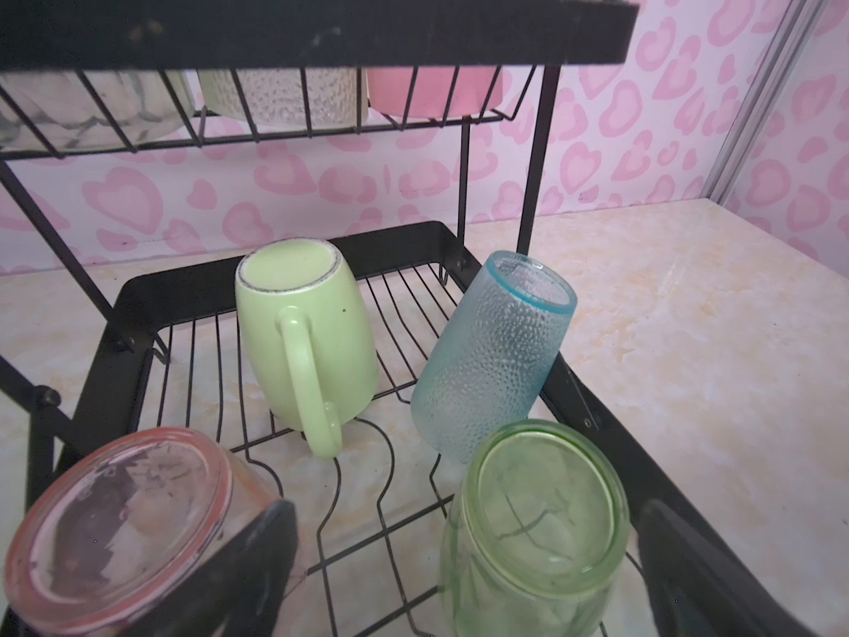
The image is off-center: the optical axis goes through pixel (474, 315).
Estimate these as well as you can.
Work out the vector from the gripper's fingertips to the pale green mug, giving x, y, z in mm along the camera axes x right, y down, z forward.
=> [-85, -44, 105]
